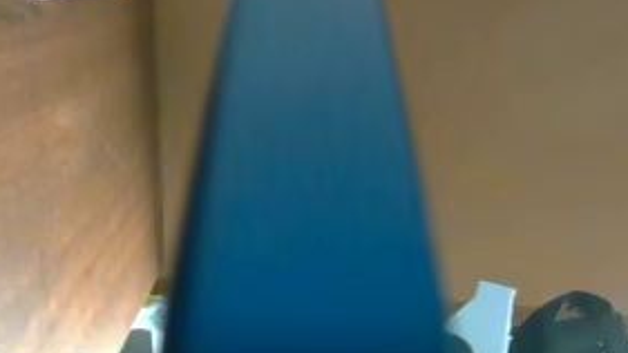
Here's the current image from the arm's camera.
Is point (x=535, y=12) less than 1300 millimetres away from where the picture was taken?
yes
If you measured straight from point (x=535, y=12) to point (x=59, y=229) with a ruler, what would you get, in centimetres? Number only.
57.6
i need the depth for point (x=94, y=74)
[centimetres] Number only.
68.6
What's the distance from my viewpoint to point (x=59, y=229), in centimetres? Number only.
60.2
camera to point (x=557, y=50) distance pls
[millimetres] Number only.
863
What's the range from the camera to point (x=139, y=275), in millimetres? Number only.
867
